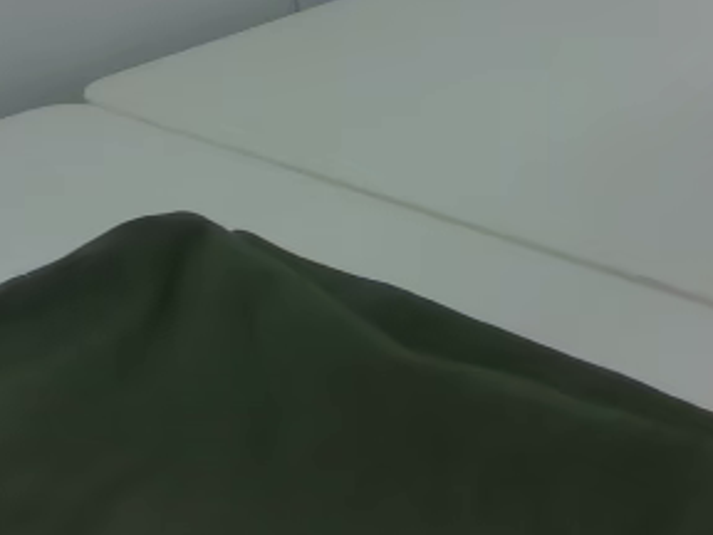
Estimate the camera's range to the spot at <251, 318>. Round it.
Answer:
52 cm
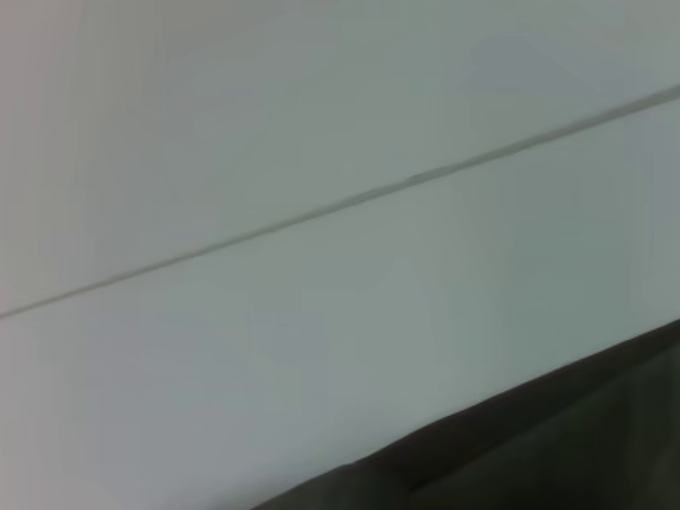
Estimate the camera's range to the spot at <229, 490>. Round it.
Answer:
38 cm
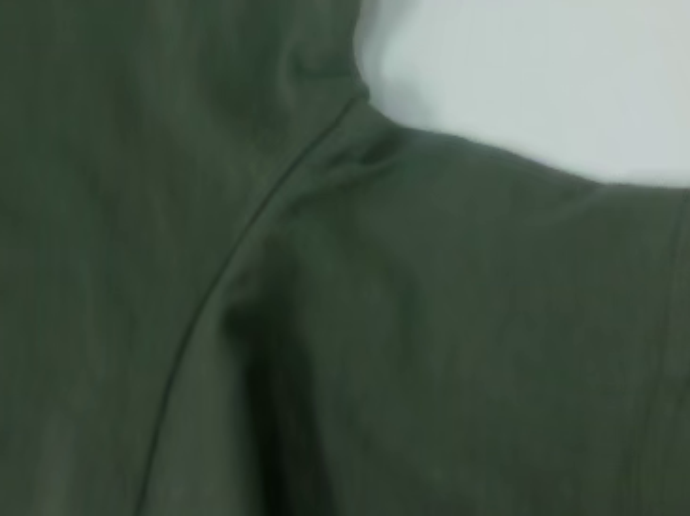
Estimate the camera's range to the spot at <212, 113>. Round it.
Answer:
26 cm
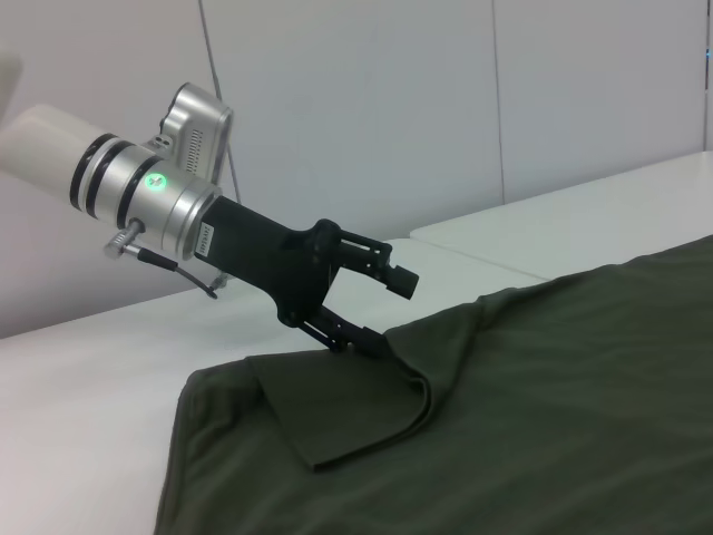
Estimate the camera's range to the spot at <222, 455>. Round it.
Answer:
41 cm
